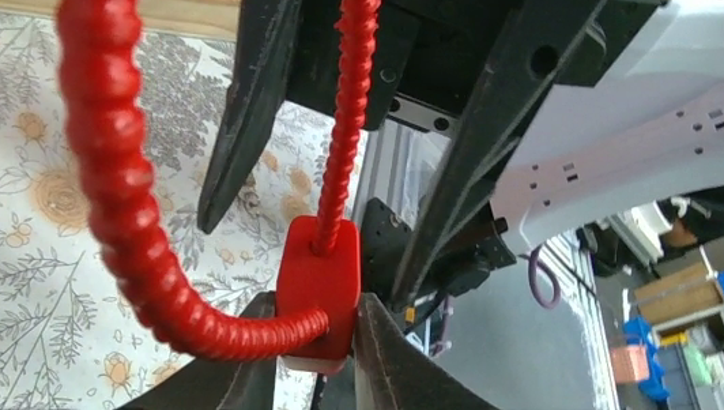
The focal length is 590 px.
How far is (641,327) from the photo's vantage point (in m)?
4.05

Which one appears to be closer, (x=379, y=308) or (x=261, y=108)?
(x=379, y=308)

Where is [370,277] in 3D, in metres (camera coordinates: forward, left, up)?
(0.559, -0.007, -0.069)

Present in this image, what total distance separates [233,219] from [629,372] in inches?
139.62

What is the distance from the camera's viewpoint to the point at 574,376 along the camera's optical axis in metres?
0.85

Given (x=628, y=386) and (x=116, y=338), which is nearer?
(x=116, y=338)

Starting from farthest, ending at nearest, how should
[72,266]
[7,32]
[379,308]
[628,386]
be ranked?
[628,386] > [7,32] > [72,266] > [379,308]

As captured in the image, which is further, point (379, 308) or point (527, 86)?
point (527, 86)

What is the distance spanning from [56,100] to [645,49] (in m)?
0.37

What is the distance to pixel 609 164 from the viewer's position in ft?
1.52

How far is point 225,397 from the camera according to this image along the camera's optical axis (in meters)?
0.08

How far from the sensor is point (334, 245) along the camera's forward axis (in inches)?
5.30

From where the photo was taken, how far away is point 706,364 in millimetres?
3912

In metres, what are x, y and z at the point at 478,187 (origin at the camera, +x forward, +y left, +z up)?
(0.215, -0.042, 0.006)

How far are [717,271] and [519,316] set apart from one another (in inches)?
169.17

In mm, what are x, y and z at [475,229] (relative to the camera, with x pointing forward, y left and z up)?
(496, -94, -21)

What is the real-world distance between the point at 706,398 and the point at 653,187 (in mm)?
4018

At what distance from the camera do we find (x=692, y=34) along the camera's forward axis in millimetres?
317

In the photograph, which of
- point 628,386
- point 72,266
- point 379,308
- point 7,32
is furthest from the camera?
point 628,386

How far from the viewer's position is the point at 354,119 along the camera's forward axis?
0.361 ft

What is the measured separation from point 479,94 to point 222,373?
0.375 ft

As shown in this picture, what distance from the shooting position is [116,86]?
0.06 metres

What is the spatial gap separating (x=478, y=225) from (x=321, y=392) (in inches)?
7.43
